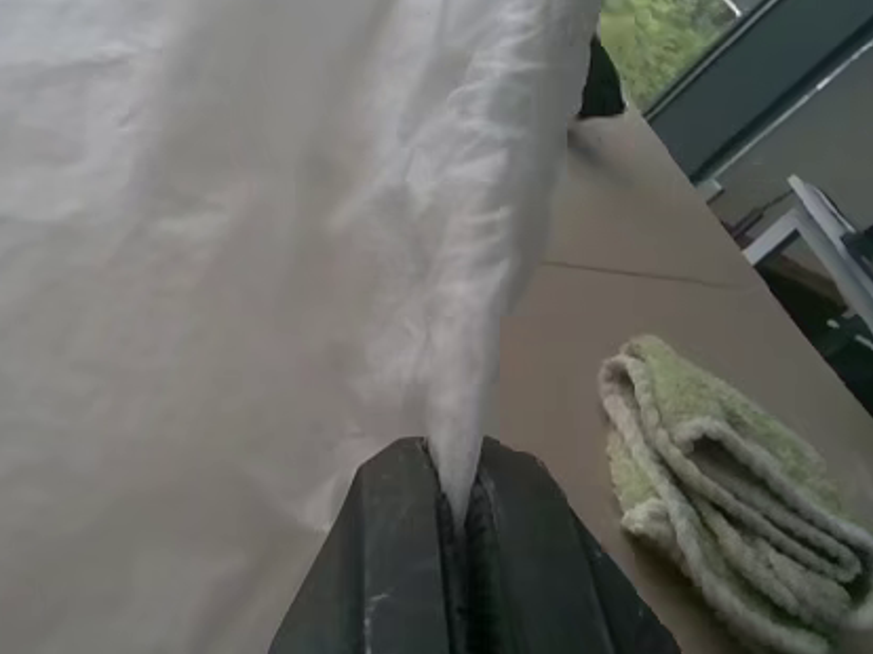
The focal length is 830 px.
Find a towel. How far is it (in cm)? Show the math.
Position in the image: (724, 490)
Endpoints: (602, 377), (863, 628)
Size in the image = sqrt((863 - 602)^2 + (628 - 377)^2) = 362 px
Physical size ≈ 15.3 cm
Distance from the camera = focal length * physical size / size in the image = 830 * 15.3 / 362 = 35.1 cm
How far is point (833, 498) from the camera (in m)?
0.40
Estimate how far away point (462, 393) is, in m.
0.09
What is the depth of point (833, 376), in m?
0.70
